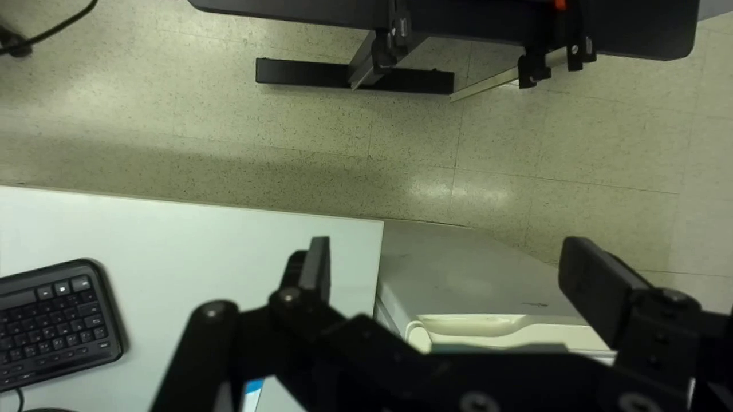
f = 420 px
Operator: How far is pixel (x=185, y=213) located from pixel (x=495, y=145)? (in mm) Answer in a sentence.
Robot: The distance separating pixel (x=185, y=213) and pixel (x=495, y=145) is roughly 1301 mm.
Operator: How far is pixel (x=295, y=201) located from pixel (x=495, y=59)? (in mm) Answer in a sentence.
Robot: The distance separating pixel (x=295, y=201) and pixel (x=495, y=59) is roughly 939 mm.
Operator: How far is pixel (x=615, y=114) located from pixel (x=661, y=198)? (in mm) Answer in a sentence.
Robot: The distance separating pixel (x=615, y=114) and pixel (x=661, y=198) is roughly 427 mm.
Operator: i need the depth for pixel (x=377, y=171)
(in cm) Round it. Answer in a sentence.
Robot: From the viewpoint of this photo, pixel (x=377, y=171) is 161 cm away.
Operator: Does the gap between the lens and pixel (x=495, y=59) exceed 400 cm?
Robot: nope
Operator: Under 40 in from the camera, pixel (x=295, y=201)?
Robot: nope
